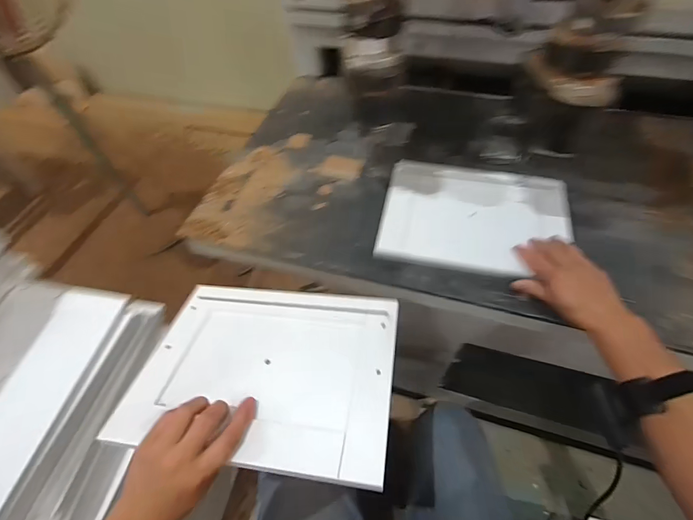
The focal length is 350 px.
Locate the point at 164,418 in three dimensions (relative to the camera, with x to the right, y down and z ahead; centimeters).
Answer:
(-17.2, 15.0, 33.2)

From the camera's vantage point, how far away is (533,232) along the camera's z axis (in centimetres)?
55.6

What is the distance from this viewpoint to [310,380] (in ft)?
1.314

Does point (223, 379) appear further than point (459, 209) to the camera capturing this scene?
No

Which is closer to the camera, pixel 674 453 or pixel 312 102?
pixel 674 453

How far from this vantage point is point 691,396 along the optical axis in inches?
13.12

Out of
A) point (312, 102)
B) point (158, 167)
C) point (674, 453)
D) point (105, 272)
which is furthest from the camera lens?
point (158, 167)

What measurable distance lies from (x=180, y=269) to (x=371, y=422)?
1312mm

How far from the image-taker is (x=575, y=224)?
24.54 inches

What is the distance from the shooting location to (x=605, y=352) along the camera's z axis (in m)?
0.410

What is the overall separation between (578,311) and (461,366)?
108.6 cm

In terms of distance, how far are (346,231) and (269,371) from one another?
0.266 meters

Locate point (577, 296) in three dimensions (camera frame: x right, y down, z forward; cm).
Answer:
(28.7, 4.5, 43.7)

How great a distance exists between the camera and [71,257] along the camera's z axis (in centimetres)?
144.4

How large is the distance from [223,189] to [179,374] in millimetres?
368

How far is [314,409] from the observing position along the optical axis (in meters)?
0.371

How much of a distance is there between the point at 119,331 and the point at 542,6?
0.860 metres

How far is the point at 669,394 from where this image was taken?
1.179 ft

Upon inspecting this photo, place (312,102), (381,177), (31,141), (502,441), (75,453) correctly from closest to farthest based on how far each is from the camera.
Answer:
(75,453) → (381,177) → (312,102) → (502,441) → (31,141)

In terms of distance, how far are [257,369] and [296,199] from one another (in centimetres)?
32.4

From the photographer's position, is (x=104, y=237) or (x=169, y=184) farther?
(x=169, y=184)

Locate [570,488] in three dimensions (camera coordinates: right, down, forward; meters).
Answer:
(0.603, 0.614, 0.948)

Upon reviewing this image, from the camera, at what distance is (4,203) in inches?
64.66
